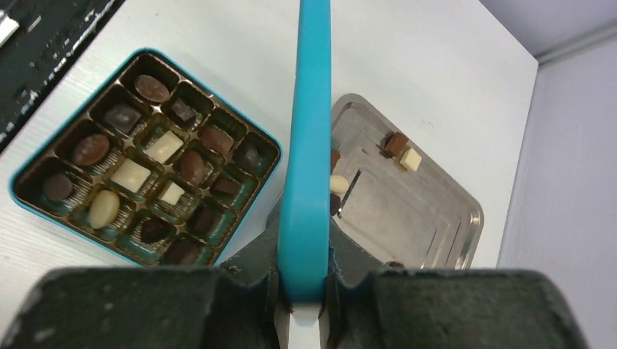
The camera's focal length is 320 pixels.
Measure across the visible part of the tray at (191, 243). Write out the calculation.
Actual size ≈ 18.2 cm
Opposite edges: (73, 116), (232, 234)
Size in pixels = √((232 - 73)² + (234 - 116)²) = 198 px
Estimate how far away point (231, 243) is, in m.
0.376
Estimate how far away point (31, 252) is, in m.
0.295
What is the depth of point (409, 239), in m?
0.492
